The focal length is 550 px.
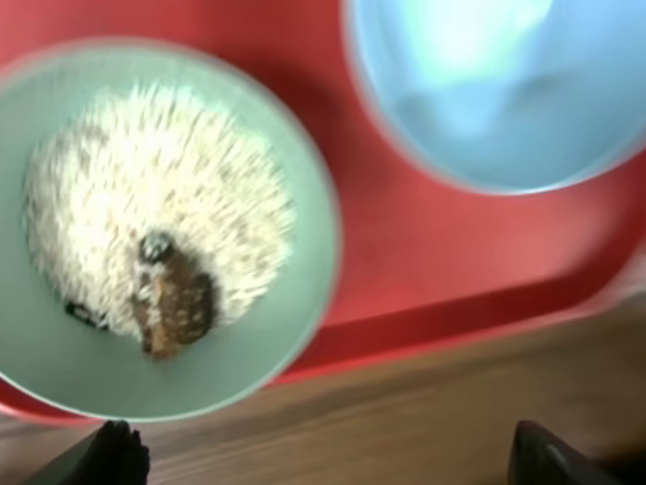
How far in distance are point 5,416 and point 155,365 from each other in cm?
8.0

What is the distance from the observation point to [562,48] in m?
0.204

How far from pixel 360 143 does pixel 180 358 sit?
10.5 cm

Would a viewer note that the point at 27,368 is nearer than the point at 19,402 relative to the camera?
Yes

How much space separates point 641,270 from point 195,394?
21.3 cm

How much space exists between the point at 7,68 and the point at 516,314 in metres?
0.218

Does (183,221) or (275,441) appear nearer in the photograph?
(183,221)

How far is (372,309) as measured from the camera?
0.238 m

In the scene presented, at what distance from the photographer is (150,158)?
0.616ft

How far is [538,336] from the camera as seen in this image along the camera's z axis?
262mm

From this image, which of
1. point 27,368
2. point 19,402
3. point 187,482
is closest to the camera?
point 27,368

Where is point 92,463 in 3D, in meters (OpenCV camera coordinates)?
(-0.032, 0.031, 0.076)

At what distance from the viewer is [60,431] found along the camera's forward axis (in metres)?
0.233

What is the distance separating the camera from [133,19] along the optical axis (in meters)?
0.185

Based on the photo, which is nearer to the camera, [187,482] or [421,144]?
[421,144]

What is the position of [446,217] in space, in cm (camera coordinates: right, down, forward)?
(5.1, -1.0, 22.9)

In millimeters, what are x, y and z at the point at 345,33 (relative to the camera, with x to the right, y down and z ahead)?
(8, -75, 198)

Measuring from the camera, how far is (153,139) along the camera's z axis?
0.187 meters

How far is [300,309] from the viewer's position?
7.42 inches

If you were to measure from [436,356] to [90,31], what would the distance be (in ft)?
0.633

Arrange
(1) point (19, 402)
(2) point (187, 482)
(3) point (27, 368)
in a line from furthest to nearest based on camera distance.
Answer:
(2) point (187, 482)
(1) point (19, 402)
(3) point (27, 368)

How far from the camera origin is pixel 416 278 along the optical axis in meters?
0.236

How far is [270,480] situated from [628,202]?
0.682 feet
